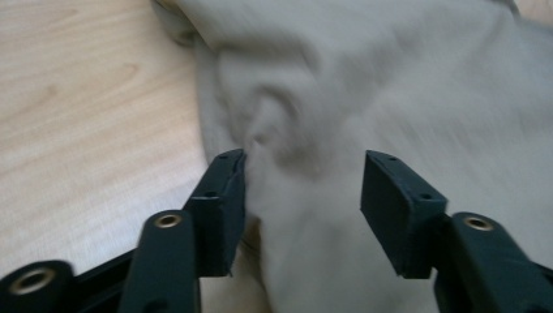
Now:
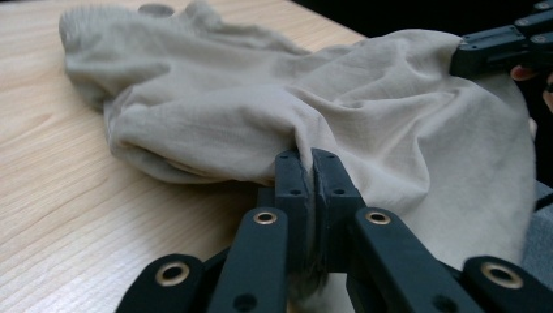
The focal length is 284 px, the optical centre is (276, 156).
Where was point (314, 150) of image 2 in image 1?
moved
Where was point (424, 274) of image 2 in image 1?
on the gripper
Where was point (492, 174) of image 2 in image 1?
out of view
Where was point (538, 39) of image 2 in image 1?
out of view
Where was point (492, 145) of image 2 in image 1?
out of view
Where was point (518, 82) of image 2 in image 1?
out of view
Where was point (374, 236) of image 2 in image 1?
on the gripper
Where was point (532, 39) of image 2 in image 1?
out of view
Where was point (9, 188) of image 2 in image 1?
[176, 145]
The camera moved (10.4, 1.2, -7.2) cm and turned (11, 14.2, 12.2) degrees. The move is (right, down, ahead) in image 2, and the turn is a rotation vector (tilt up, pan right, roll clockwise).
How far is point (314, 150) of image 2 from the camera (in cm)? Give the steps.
Same point in image 1: it moved, so can't triangulate
Depth by eye ~ 11.7 cm
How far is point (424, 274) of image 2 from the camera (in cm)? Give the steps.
Same point in image 1: it moves with the camera, so can't triangulate
Depth by eye ~ 5.3 cm
